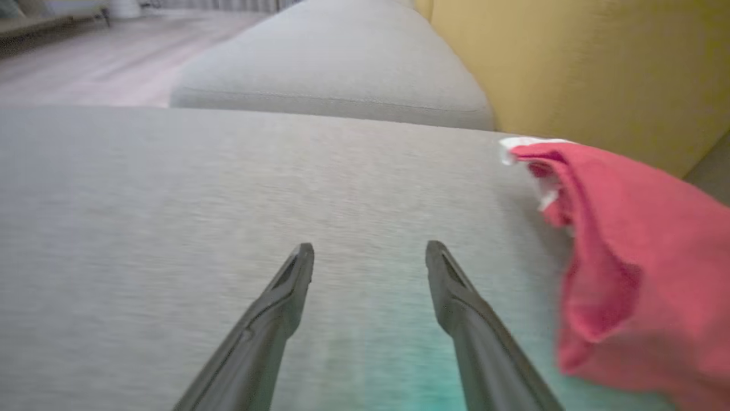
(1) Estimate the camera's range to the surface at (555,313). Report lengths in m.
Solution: Maybe 0.136 m.
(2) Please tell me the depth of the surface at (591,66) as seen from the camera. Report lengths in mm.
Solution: Close to 350 mm.
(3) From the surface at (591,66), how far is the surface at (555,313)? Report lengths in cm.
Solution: Straight line: 38.5 cm.
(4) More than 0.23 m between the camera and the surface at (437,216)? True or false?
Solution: False.
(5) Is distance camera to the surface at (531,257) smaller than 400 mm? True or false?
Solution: True.
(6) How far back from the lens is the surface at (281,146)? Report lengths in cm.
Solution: The camera is 22.1 cm from the surface at (281,146).
